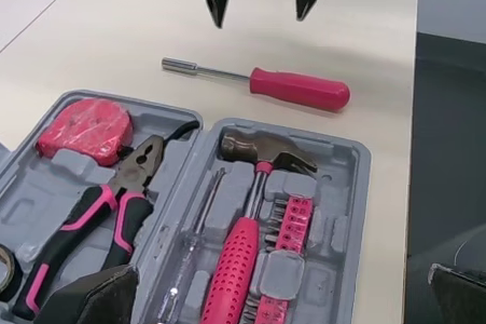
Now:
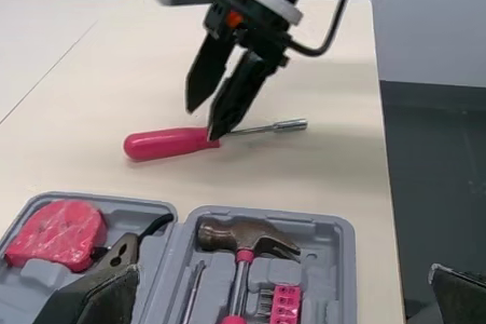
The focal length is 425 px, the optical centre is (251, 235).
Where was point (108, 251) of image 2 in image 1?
[134, 150]
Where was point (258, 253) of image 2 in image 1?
[276, 166]
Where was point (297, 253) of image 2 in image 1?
[314, 170]
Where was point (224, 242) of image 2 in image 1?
[245, 153]
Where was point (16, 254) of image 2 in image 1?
[47, 143]
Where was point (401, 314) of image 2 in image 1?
[404, 240]
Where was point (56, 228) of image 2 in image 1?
[86, 123]
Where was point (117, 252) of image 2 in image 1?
[143, 151]
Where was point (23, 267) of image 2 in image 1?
[53, 157]
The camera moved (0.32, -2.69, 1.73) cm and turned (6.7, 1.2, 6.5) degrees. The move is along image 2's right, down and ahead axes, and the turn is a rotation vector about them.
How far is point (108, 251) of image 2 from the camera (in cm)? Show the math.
Same point in image 1: (134, 150)
Lens distortion: small
Without the rotation = (134, 150) rotated by (-6.7, -1.2, -6.5) degrees = (120, 214)
Disparity in y = 214 − 251 = -37 px
Pixels from centre = 214 − 235 = -21 px
Depth = (focal length × move down − pixels from centre × move ahead) / disparity = (425 × (-2.69) − (-21) × 1.73) / (-37) = (-1143.25 − (-36.33)) / (-37) = -1106.92 / (-37) = 29.9 cm
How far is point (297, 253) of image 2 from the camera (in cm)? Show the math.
Same point in image 1: (314, 170)
Lens distortion: small
Without the rotation = (314, 170) rotated by (-6.7, -1.2, -6.5) degrees = (299, 214)
Disparity in y = 214 − 253 = -39 px
Pixels from centre = 214 − 235 = -21 px
Depth = (focal length × move down − pixels from centre × move ahead) / disparity = (425 × (-2.69) − (-21) × 1.73) / (-39) = (-1143.25 − (-36.33)) / (-39) = -1106.92 / (-39) = 28.4 cm
